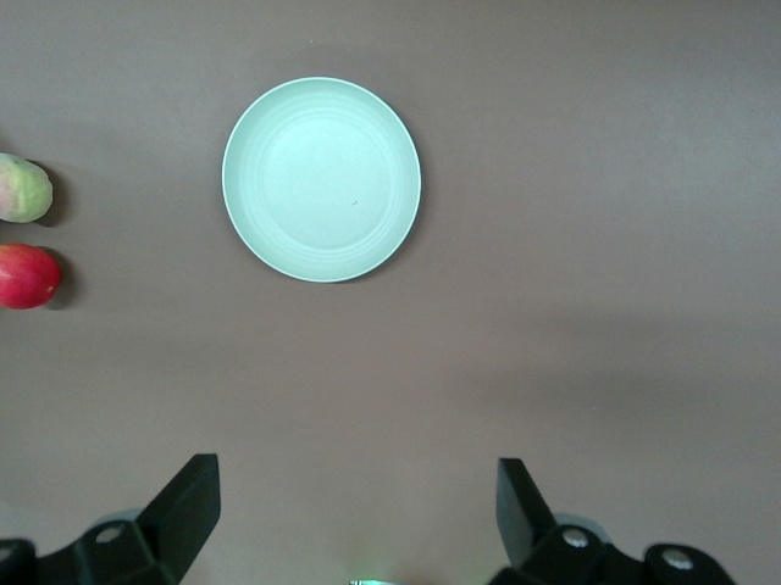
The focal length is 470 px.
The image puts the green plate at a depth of 550 mm.
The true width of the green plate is 227 mm.
